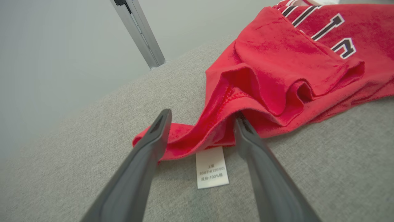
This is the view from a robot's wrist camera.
the white care label at 212,167/the point at 52,81 farther from lens: point at 52,81
sensor-to-point at 253,158 distance (centimeters): 7.2
the white care label at 212,167 / the point at 124,79 distance (centimeters): 57.4
distance from camera to the point at 124,79 (centimeters): 59.3
the point at 253,158 distance from the point at 52,81 (centimeters): 66.7
straight-line distance the point at 92,12 to the point at 102,52 (centimeters): 12.3
how much farther the point at 326,69 is than the point at 338,132 (centimeters): 3.4
